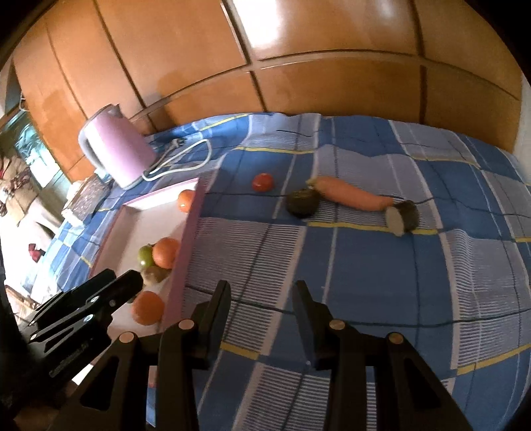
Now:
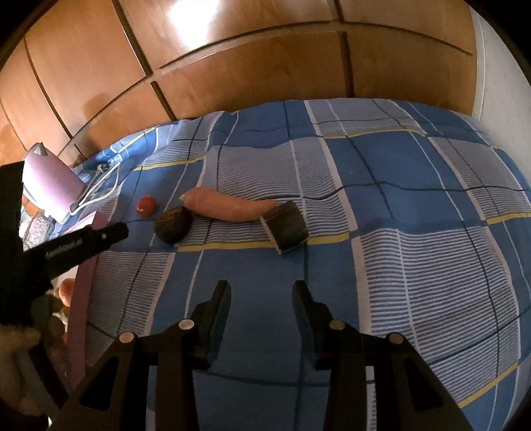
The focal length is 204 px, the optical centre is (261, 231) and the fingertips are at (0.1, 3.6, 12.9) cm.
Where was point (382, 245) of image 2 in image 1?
[458, 239]
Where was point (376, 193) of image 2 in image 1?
[451, 206]
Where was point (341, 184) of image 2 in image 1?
[430, 196]
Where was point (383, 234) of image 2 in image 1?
[458, 232]
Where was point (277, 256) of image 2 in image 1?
[394, 239]
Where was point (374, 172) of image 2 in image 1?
[450, 191]
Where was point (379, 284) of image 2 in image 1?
[458, 262]
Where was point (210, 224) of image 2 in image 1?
[336, 208]
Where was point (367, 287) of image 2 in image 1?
[452, 263]
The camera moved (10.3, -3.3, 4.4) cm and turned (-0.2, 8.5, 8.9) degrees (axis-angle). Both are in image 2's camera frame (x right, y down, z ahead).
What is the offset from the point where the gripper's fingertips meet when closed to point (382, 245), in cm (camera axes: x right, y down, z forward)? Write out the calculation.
Match in image 1: (458, 239)
Lens distortion: too large to triangulate
Depth by eye ~ 13.0 cm
Right of the camera ~ 8.8 cm
Down from the camera ~ 1.1 cm
From the fingertips = (right, down, depth) - fingertips = (8.8, 1.1, 13.0) - (0.1, 3.6, 12.9) = (8.7, -2.5, 0.1) cm
Would closing now pinch that exact spot? no
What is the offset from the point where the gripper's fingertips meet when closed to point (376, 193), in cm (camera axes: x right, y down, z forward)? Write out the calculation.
Match in image 1: (451, 206)
Lens distortion: too large to triangulate
Depth by eye ~ 15.7 cm
Right of the camera ~ 10.1 cm
Down from the camera ~ -3.3 cm
From the fingertips = (right, down, depth) - fingertips = (10.1, -3.3, 15.7) - (0.1, 3.6, 12.9) = (10.0, -6.9, 2.8) cm
Would closing now pinch that exact spot? no
